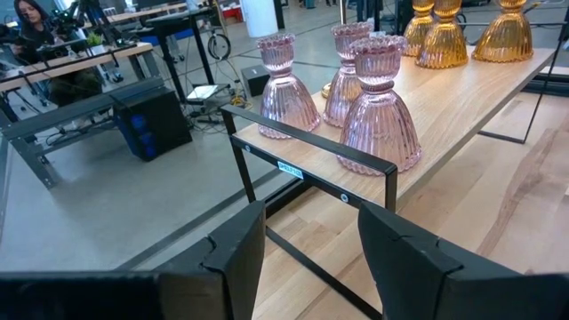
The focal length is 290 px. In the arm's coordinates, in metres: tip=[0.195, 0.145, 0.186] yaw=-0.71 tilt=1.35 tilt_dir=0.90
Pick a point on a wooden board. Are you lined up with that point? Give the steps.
Wooden board: pixel (447, 111)
Where the gripper would land, going straight down: below the image
Gap right in the image ≈ 0.143 m
Gap up in the image ≈ 0.191 m
Image right, in the arm's axes = (cos(yaw), sin(yaw)) = (cos(-0.71), sin(-0.71)) = (0.758, -0.652)
Image up, in the arm's axes = (-sin(yaw), cos(yaw)) = (0.652, 0.758)
Move = gap right · image right + gap up · image up = 0.143 · (0.758, -0.652) + 0.191 · (0.652, 0.758) = (0.233, 0.052) m
Target = tip + move = (0.195, 0.145) + (0.233, 0.052) = (0.428, 0.197) m
Distance to move = √(0.233² + 0.052²) = 0.239 m
Lined up (within 0.02 m)? 0.239 ≥ 0.02, so no
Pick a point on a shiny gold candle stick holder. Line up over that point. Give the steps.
Shiny gold candle stick holder: pixel (443, 54)
Where the gripper would land, going straight down: below the image
Gap right in the image ≈ 0.196 m
Gap up in the image ≈ 0.323 m
Image right, in the arm's axes = (cos(yaw), sin(yaw)) = (cos(-0.71), sin(-0.71)) = (0.758, -0.652)
Image up, in the arm's axes = (-sin(yaw), cos(yaw)) = (0.652, 0.758)
Move = gap right · image right + gap up · image up = 0.196 · (0.758, -0.652) + 0.323 · (0.652, 0.758) = (0.359, 0.117) m
Target = tip + move = (0.195, 0.145) + (0.359, 0.117) = (0.554, 0.262) m
Distance to move = √(0.359² + 0.117²) = 0.378 m
Lined up to begin with (within 0.02 m)? 0.378 ≥ 0.02, so no
